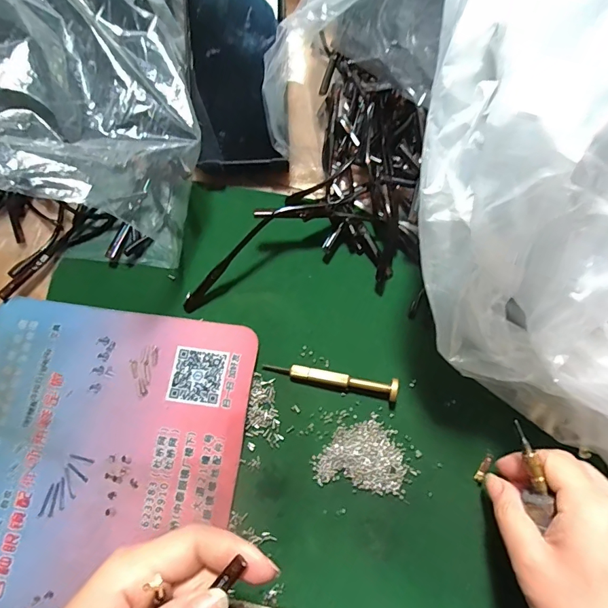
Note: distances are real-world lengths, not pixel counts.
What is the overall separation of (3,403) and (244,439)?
0.571 feet

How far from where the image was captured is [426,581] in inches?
10.47

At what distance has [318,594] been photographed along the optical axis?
266mm

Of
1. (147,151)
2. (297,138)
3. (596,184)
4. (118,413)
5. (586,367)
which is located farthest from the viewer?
(297,138)

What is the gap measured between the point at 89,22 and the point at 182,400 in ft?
0.83

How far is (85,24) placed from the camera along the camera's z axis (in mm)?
268

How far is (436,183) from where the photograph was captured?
215mm

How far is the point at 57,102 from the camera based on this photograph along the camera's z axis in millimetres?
255

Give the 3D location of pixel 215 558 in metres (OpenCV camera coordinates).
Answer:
(-0.041, 0.116, 0.193)

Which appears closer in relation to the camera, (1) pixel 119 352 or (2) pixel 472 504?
(2) pixel 472 504

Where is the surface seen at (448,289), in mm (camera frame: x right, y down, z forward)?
(77, -8, 224)

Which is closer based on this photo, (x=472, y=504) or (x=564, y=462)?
(x=564, y=462)

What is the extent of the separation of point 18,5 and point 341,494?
1.221 feet

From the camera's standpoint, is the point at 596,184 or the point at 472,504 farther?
the point at 472,504

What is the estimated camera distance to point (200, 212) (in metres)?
0.33

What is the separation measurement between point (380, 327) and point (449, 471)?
0.11 meters

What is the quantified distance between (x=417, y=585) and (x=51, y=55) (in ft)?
1.31

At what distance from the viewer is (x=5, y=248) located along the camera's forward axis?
1.098 ft

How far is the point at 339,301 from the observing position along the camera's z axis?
12.54 inches

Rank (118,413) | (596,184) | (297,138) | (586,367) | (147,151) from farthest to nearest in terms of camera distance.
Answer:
(297,138)
(118,413)
(147,151)
(586,367)
(596,184)

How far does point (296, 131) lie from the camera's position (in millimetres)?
336

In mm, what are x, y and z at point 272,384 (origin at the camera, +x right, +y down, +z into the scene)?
(-22, 57, 301)

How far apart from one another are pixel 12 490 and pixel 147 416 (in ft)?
0.33
